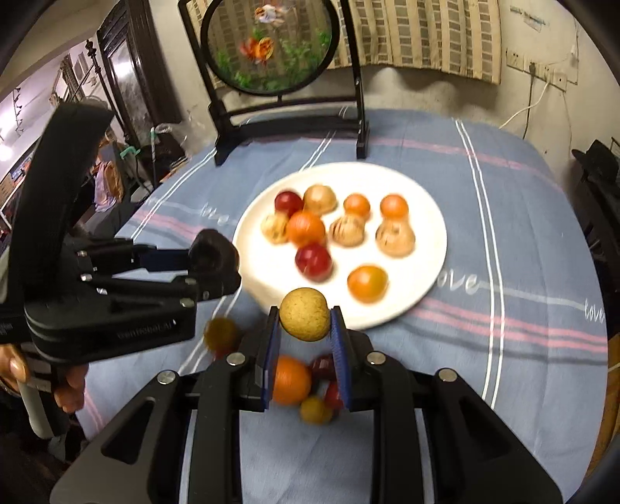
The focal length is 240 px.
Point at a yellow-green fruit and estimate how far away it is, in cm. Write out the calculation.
Location: (304, 312)
Opposite edges: (304, 287), (304, 340)
Size in the image = 340 - 287 = 53 px
Physical size: about 2.6 cm
Distance from the camera = focal length * physical size / size in the image = 240 * 2.6 / 53 = 11.8 cm
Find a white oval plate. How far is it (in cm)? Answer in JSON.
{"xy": [270, 273], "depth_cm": 27.8}
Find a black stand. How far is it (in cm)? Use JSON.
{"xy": [231, 135], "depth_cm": 53.2}
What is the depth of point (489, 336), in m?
0.175
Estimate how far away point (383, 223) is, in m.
0.256
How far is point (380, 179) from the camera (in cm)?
32.0
